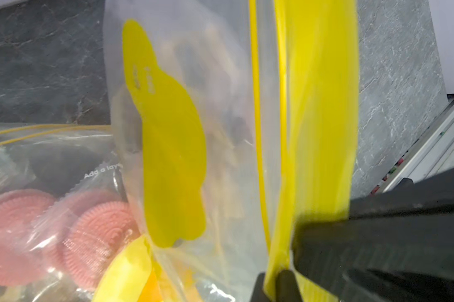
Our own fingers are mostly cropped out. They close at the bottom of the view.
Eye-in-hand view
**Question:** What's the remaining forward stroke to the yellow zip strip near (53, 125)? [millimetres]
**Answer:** Something like 92 millimetres.

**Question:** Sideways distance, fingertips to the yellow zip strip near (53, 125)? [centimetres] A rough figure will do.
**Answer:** 13 centimetres left to line up with the yellow zip strip near (53, 125).

